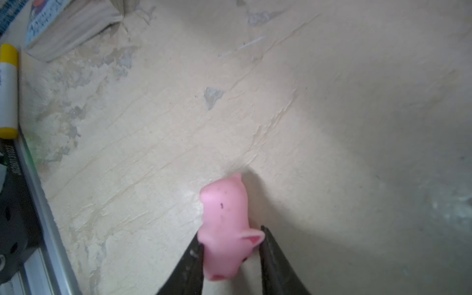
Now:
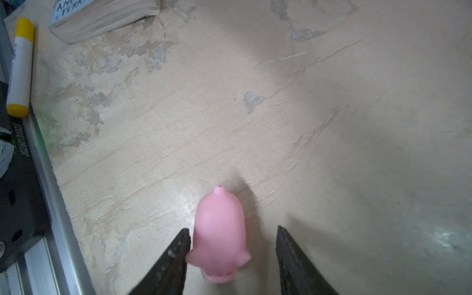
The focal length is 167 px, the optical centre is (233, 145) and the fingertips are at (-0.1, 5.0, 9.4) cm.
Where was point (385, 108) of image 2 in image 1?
[345, 85]
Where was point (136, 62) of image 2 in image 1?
[105, 72]
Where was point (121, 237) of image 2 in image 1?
[101, 243]
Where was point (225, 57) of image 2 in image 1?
[185, 54]
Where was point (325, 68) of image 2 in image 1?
[283, 51]
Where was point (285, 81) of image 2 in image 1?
[244, 70]
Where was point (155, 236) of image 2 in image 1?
[130, 239]
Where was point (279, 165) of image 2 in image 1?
[239, 159]
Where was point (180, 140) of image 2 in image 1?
[147, 144]
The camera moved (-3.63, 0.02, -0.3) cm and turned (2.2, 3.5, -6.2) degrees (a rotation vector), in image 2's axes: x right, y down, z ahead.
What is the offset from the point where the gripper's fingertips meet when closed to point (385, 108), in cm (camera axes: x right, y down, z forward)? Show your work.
Match in image 1: (345, 85)
Lens distortion: small
With the camera's turn undone = (345, 85) rotated by (-2.2, -3.5, 6.2) degrees = (335, 106)
Disparity in x = 335 - 385 = -50 px
Pixels from centre = 335 - 233 = 102 px
Depth = (focal length * move right - pixels from centre * move ahead) / disparity = (167 * (-3.63) - 102 * (-0.3)) / (-50) = (-606.21 - (-30.6)) / (-50) = -575.61 / (-50) = 11.5 cm
Right of the camera: about 10.5 cm
Down from the camera: about -2.4 cm
Offset = (right, down, depth) - fingertips = (10.5, -2.4, 11.5) - (-0.1, 5.0, 9.4) = (10.6, -7.4, 2.1) cm
Would closing now pinch that exact spot? no
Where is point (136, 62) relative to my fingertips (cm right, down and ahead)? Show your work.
Match in image 1: (105, 72)
Lens distortion: small
With the camera's turn undone = (105, 72) rotated by (-2.2, -3.5, 6.2) degrees = (99, 62)
Disparity in x = 99 - 136 = -37 px
Pixels from centre = 99 - 233 = -134 px
Depth = (focal length * move right - pixels from centre * move ahead) / disparity = (167 * (-3.63) - (-134) * (-0.3)) / (-37) = (-606.21 - 40.2) / (-37) = -646.41 / (-37) = 17.5 cm
Right of the camera: about -10.3 cm
Down from the camera: about -8.1 cm
Offset = (right, down, depth) - fingertips = (-10.3, -8.1, 17.5) - (-0.1, 5.0, 9.4) = (-10.2, -13.1, 8.1) cm
Would closing now pinch that exact spot? no
